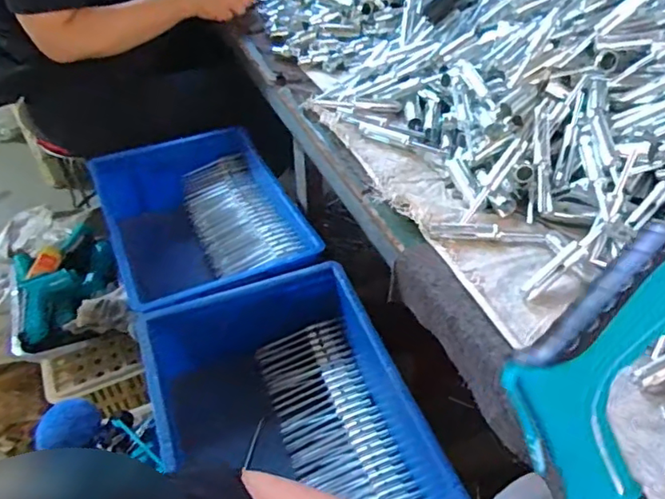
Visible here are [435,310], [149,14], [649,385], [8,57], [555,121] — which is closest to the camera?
[649,385]

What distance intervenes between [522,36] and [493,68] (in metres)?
0.055

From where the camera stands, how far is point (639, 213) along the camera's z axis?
1.948 ft

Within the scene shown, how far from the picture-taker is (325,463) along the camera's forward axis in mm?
746

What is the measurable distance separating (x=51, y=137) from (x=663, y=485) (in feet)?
4.064

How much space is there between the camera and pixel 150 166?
109.9 cm

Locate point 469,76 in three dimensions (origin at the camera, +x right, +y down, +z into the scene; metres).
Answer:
(0.177, -0.223, 0.734)

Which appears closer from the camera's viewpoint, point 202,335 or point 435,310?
point 435,310

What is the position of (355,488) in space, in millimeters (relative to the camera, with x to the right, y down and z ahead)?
(28, 298, 711)

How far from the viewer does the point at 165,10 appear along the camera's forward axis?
3.247 feet

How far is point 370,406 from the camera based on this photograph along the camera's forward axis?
78.7 centimetres

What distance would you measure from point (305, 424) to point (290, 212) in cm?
34.7

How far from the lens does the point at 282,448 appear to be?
30.54 inches

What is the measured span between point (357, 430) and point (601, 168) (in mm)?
444

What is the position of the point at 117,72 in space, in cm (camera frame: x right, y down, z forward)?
(-45.0, -37.0, 118.8)

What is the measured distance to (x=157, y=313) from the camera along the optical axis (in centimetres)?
77.6

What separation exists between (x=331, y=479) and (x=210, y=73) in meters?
0.941

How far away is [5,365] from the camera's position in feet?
3.418

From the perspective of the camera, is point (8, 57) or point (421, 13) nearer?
point (421, 13)

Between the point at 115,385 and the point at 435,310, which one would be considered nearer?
the point at 435,310

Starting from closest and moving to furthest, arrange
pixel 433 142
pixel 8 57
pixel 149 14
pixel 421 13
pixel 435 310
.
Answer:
pixel 435 310 < pixel 433 142 < pixel 421 13 < pixel 149 14 < pixel 8 57

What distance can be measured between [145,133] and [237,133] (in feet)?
1.174

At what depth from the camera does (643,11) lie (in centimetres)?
70.2
